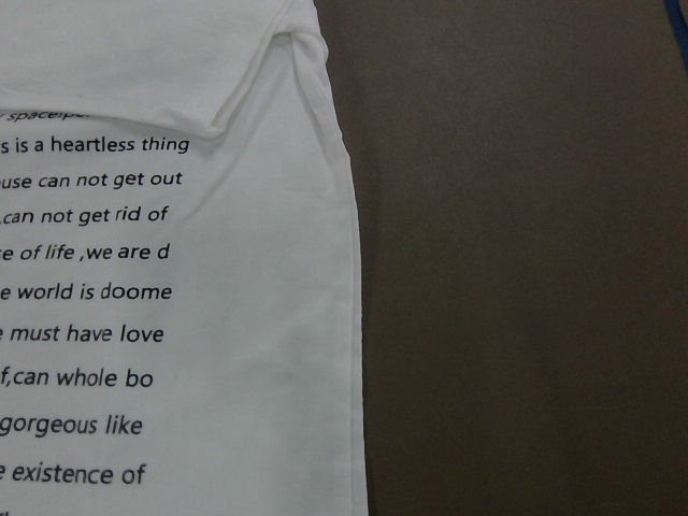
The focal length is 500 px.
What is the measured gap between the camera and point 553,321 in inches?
9.58

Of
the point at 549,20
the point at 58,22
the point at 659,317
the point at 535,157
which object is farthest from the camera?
the point at 58,22

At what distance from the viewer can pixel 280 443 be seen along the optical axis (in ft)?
0.765

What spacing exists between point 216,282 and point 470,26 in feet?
0.710

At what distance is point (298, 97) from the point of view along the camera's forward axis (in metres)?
0.295

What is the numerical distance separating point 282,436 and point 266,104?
0.612 feet

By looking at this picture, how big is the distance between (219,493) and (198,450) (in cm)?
2.2

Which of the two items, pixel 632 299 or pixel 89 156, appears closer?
pixel 632 299

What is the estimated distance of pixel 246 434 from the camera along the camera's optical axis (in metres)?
0.236

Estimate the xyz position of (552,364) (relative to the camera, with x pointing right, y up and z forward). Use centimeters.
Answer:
(9.9, -5.2, 23.7)

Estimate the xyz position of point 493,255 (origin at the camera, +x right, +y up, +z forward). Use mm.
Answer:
(77, 1, 256)

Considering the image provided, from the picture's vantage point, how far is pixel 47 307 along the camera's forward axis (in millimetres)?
261

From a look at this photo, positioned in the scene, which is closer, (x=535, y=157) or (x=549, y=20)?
(x=535, y=157)

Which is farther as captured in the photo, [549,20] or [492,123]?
[549,20]

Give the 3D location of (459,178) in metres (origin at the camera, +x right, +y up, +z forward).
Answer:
(0.063, 0.042, 0.272)

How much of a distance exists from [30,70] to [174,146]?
11.6cm

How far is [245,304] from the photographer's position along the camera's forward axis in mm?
257

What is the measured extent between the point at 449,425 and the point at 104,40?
0.309 m

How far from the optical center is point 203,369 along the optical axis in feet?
0.812

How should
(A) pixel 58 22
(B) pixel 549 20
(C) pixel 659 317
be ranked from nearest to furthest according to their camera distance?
(C) pixel 659 317, (B) pixel 549 20, (A) pixel 58 22

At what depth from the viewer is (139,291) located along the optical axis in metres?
0.262

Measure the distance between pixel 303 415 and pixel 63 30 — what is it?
0.952 feet

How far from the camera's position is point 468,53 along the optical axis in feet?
0.981
